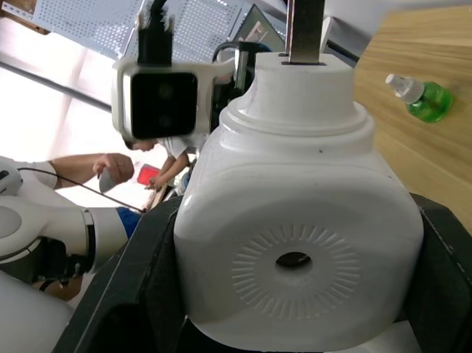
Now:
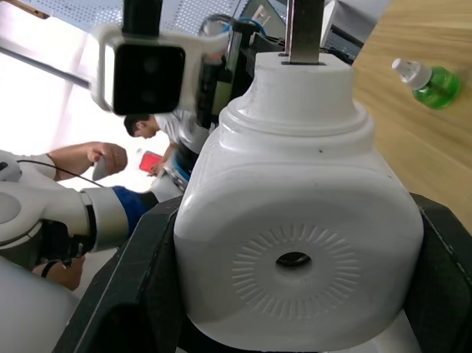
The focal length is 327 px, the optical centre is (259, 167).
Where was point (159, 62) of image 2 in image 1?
moved
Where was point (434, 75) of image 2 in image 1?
[426, 89]
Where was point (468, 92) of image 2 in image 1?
[459, 106]
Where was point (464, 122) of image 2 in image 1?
[457, 135]
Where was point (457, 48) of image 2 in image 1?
[448, 64]
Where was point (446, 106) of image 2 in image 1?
[439, 120]
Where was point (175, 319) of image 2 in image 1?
on the gripper
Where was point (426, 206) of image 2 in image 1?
on the gripper
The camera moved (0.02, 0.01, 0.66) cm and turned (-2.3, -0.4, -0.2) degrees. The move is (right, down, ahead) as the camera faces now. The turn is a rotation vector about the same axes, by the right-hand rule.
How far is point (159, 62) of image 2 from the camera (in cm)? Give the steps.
In image 1: it moved, so can't triangulate
Estimated depth ≈ 17.4 cm
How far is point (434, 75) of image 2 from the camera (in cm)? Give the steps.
In image 1: (426, 89)
Lens distortion: small
With the camera's turn undone = (426, 89) rotated by (2.3, 0.4, 0.2) degrees = (431, 75)
Parallax in x = 431 − 434 = -3 px, too small to triangulate
Estimated depth ≈ 35.6 cm
